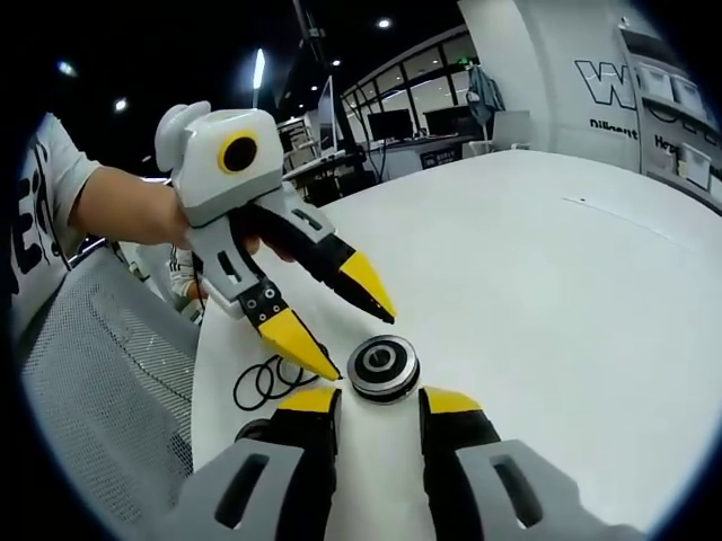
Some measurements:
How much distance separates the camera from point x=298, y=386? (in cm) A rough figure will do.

15cm

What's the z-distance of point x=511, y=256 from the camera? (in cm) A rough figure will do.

21cm

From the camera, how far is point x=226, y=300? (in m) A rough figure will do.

0.12m

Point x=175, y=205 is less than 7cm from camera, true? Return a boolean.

false

